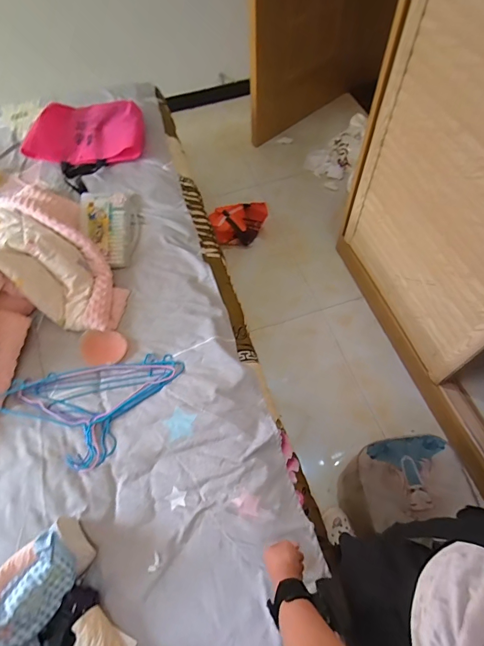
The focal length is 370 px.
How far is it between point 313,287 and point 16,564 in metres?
1.257

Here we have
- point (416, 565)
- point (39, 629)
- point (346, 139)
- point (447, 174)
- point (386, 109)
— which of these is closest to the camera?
point (416, 565)

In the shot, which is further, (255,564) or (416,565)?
(255,564)

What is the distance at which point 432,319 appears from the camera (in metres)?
1.123

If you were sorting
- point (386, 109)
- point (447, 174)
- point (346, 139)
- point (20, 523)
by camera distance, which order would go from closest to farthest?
point (20, 523)
point (447, 174)
point (386, 109)
point (346, 139)

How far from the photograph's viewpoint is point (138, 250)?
3.517 feet

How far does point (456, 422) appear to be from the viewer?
1.179 meters

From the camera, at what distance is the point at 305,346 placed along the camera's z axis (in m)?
1.424

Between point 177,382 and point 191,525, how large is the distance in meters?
0.305

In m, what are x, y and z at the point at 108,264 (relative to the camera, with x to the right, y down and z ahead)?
(-0.362, -0.157, 1.004)

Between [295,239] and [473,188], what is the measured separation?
840 millimetres

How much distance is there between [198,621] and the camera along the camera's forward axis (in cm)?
65.2

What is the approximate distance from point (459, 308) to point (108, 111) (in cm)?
122.2

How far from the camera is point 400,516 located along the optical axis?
2.871 feet

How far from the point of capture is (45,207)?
3.362 feet

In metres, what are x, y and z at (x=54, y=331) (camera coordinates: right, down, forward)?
(-0.482, 0.021, 0.953)

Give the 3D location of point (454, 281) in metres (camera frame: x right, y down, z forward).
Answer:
(0.572, -0.113, 1.000)

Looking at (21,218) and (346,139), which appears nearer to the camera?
(21,218)

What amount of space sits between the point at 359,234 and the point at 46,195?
105.4cm

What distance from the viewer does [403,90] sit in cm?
97.5

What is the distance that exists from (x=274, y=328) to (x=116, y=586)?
978 millimetres

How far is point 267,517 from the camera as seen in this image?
73.6cm

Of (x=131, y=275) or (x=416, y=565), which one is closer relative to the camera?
(x=416, y=565)
